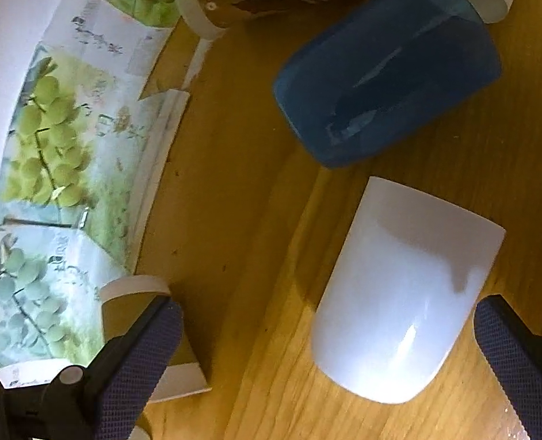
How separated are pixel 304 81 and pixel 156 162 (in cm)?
16.1

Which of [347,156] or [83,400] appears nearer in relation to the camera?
[83,400]

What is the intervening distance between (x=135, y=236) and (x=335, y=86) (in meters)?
0.205

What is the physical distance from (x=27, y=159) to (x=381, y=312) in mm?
293

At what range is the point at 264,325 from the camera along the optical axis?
215 millimetres

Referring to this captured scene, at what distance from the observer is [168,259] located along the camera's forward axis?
258 mm

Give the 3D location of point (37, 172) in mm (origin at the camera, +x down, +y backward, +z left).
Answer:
(-37, -262, 209)

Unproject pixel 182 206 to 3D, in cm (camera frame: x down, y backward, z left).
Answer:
(-0.9, -25.4, 6.5)

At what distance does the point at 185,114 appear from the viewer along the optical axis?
0.856ft

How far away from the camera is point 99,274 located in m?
0.300

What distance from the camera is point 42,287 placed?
295mm

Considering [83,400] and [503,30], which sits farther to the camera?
[503,30]

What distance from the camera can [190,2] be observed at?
0.609ft

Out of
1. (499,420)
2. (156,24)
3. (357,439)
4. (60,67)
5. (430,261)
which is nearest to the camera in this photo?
(430,261)

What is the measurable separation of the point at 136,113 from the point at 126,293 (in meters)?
0.162

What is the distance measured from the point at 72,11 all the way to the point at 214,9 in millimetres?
146

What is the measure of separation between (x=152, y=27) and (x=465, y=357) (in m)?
0.367

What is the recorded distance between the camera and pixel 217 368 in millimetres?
231

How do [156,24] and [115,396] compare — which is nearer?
[115,396]

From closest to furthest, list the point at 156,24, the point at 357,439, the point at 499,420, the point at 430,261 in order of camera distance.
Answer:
the point at 430,261 < the point at 499,420 < the point at 357,439 < the point at 156,24

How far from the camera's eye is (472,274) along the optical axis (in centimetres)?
12.0

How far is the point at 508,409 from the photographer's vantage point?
0.458 ft

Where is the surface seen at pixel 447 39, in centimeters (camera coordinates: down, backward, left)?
(-7.5, -11.9, -7.2)
